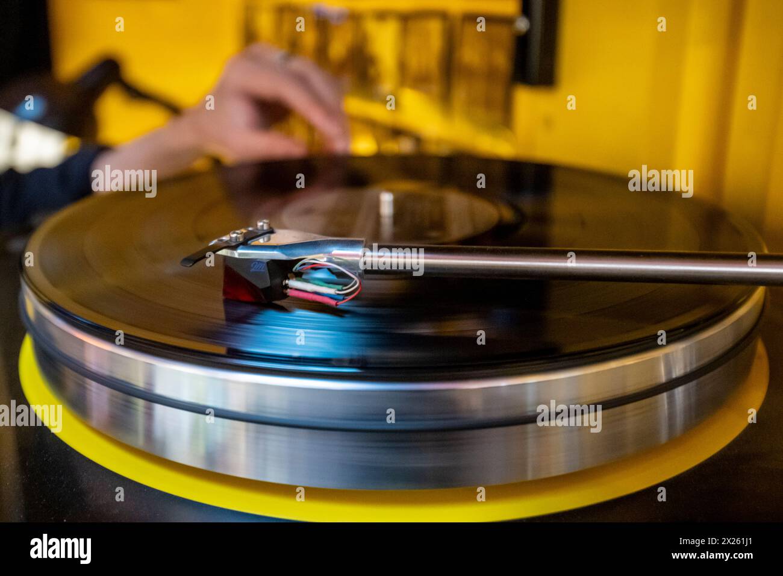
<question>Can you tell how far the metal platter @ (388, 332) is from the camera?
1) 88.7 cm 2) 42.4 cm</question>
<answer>2</answer>
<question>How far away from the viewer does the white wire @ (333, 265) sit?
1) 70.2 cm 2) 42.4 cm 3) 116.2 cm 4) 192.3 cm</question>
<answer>2</answer>
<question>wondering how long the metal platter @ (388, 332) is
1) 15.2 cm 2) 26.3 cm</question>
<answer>2</answer>
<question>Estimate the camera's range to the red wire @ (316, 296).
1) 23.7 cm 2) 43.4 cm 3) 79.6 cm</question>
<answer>2</answer>
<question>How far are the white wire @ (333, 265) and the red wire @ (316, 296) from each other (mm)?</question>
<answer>17 mm</answer>
